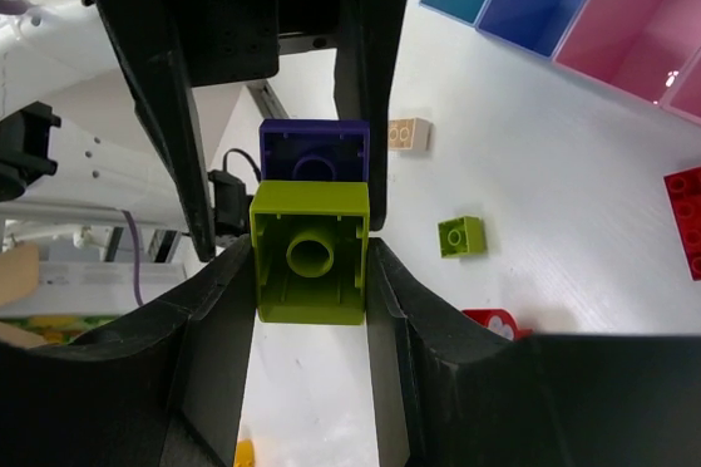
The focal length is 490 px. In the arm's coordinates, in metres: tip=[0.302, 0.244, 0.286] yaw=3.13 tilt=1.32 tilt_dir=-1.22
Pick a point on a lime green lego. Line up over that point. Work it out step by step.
Lime green lego: at (310, 225)
Spot straight below the gripper: (311, 246)
Offset right in the image ≈ 0.014 m
Offset up in the image ≈ 0.004 m
Image right, in the arm's axes = (cos(yaw), sin(yaw)) = (cos(3.13), sin(3.13)) = (-1.000, 0.012)
Image up, in the arm's axes = (-sin(yaw), cos(yaw)) = (-0.012, -1.000)
Move = offset right × image right + offset up × image up = 0.014 × (-1.000, 0.012) + 0.004 × (-0.012, -1.000) = (-0.014, -0.004) m
Goal = tip + move = (0.302, 0.244) + (-0.014, -0.004) = (0.288, 0.240) m
Distance to move = √((-0.014)² + (-0.004)²) = 0.015 m
Lined up before moving (within 0.02 m)? 0.015 < 0.02, so yes
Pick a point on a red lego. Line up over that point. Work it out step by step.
Red lego: at (694, 190)
Spot straight below the gripper: (311, 246)
Offset right in the image ≈ 0.024 m
Offset up in the image ≈ 0.051 m
Image right, in the arm's axes = (cos(yaw), sin(yaw)) = (cos(3.13), sin(3.13)) = (-1.000, 0.012)
Image up, in the arm's axes = (-sin(yaw), cos(yaw)) = (-0.012, -1.000)
Move = offset right × image right + offset up × image up = 0.024 × (-1.000, 0.012) + 0.051 × (-0.012, -1.000) = (-0.025, -0.051) m
Goal = tip + move = (0.302, 0.244) + (-0.025, -0.051) = (0.277, 0.193) m
Distance to move = √((-0.025)² + (-0.051)²) = 0.057 m
Lined up before moving (within 0.02 m)? 0.057 ≥ 0.02, so no
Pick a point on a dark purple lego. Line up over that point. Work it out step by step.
Dark purple lego: at (301, 150)
Spot straight below the gripper: (311, 246)
Offset right in the image ≈ 0.008 m (measured parallel to the ground, though from here the point appears left of the landing spot)
Offset up in the image ≈ 0.027 m
Image right, in the arm's axes = (cos(yaw), sin(yaw)) = (cos(3.13), sin(3.13)) = (-1.000, 0.012)
Image up, in the arm's axes = (-sin(yaw), cos(yaw)) = (-0.012, -1.000)
Move = offset right × image right + offset up × image up = 0.008 × (-1.000, 0.012) + 0.027 × (-0.012, -1.000) = (-0.008, -0.027) m
Goal = tip + move = (0.302, 0.244) + (-0.008, -0.027) = (0.294, 0.217) m
Distance to move = √((-0.008)² + (-0.027)²) = 0.028 m
Lined up before moving (within 0.02 m)? 0.028 ≥ 0.02, so no
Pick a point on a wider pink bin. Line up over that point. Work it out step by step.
Wider pink bin: at (643, 35)
Spot straight below the gripper: (311, 246)
Offset right in the image ≈ 0.010 m
Offset up in the image ≈ 0.163 m
Image right, in the arm's axes = (cos(yaw), sin(yaw)) = (cos(3.13), sin(3.13)) = (-1.000, 0.012)
Image up, in the arm's axes = (-sin(yaw), cos(yaw)) = (-0.012, -1.000)
Move = offset right × image right + offset up × image up = 0.010 × (-1.000, 0.012) + 0.163 × (-0.012, -1.000) = (-0.012, -0.163) m
Goal = tip + move = (0.302, 0.244) + (-0.012, -0.163) = (0.290, 0.081) m
Distance to move = √((-0.012)² + (-0.163)²) = 0.163 m
Lined up before moving (within 0.02 m)? 0.163 ≥ 0.02, so no
